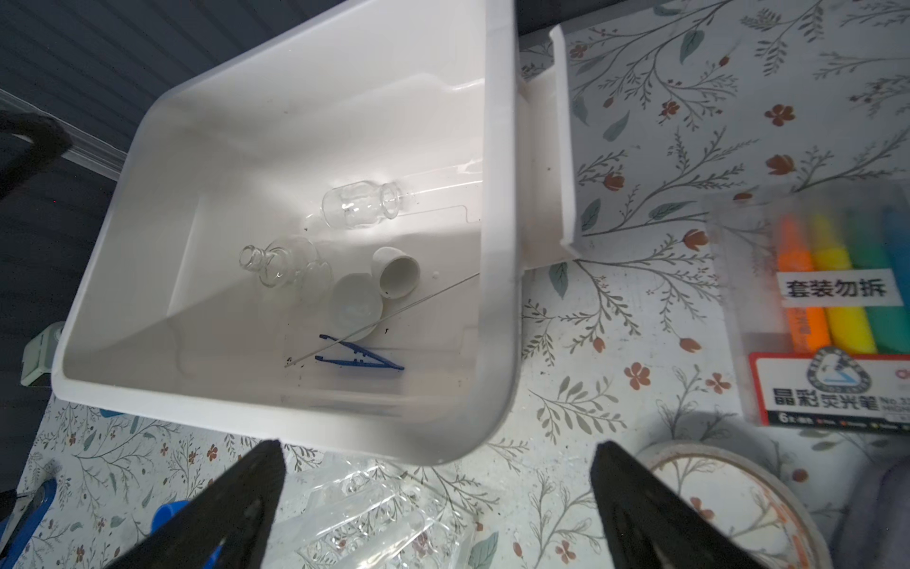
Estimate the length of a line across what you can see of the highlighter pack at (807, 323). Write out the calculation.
True size ≈ 14.5 cm
Edges: (807, 188), (807, 427)
Size in pixels = 427 − 188 = 239 px
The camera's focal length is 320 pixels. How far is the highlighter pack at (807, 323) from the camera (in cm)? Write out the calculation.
Depth = focal length × true size ÷ size in pixels = 320 × 14.5 ÷ 239 = 19.4 cm
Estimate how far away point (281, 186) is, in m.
0.369
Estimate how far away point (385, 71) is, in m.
0.235
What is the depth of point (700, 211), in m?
0.242
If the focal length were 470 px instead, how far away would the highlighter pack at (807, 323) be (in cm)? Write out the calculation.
Depth = focal length × true size ÷ size in pixels = 470 × 14.5 ÷ 239 = 28.5 cm
